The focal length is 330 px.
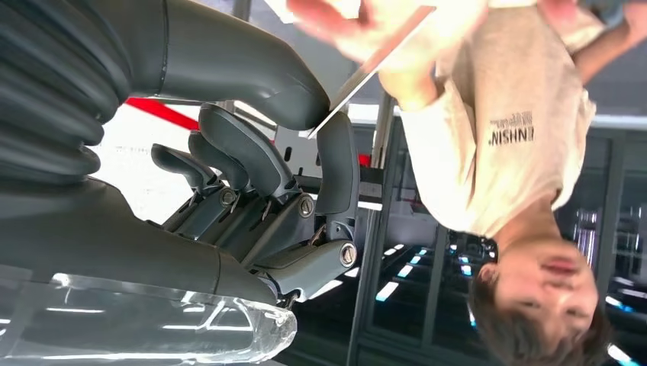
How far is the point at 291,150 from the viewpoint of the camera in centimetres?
100.4

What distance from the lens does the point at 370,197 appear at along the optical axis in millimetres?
935
